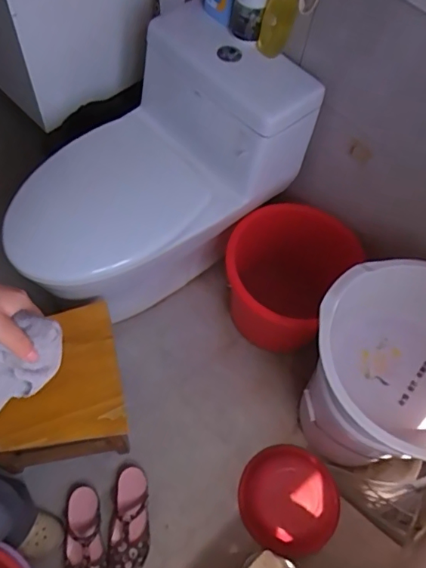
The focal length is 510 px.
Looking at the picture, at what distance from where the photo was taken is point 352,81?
1.097 m

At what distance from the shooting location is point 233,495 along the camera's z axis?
1.330 meters

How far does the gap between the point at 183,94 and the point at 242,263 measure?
1.591 ft

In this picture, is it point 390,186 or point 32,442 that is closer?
point 32,442

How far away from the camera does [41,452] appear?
4.139ft

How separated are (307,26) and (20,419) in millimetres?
1024

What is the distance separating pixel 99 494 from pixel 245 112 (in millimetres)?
985

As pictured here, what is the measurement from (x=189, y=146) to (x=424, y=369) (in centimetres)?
74.7

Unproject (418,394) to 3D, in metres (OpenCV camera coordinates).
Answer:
(0.436, 0.234, 1.100)

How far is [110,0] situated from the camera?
1332mm

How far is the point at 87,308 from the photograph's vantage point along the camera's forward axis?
118.8 cm

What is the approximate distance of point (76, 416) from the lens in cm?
108.5

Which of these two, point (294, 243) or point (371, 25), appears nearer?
point (371, 25)

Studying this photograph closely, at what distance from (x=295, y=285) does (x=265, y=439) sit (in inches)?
16.70

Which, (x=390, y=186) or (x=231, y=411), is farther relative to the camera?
(x=231, y=411)

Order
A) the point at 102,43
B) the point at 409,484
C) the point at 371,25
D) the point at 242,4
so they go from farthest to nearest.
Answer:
the point at 102,43 → the point at 409,484 → the point at 242,4 → the point at 371,25

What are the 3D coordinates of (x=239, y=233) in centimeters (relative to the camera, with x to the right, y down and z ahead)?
(7.4, -14.7, 145.7)

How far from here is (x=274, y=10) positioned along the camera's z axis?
107.6 cm

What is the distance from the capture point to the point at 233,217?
4.279ft

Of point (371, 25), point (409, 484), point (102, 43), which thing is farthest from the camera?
point (102, 43)

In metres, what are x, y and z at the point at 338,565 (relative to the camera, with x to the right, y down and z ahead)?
(0.297, 0.669, 1.242)

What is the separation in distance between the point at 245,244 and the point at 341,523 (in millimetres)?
757

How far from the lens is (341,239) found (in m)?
1.349
